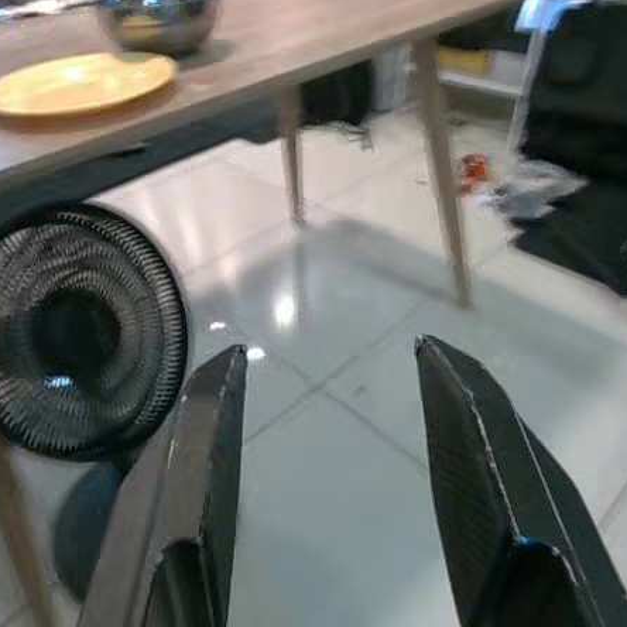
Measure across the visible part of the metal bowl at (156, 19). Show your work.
True span ≈ 13.0 cm
Edges: (100, 19), (215, 19)
Span in pixels = 215 - 100 = 115 px
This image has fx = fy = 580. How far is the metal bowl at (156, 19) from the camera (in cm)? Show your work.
Distance = focal length × true span / span in pixels = 580 × 13.0 / 115 = 65.6 cm
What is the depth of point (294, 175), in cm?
141.4
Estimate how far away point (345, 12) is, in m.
0.849
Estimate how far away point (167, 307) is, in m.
0.693
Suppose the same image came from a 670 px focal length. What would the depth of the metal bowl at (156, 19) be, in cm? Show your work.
Distance = focal length × true span / span in pixels = 670 × 13.0 / 115 = 75.7 cm
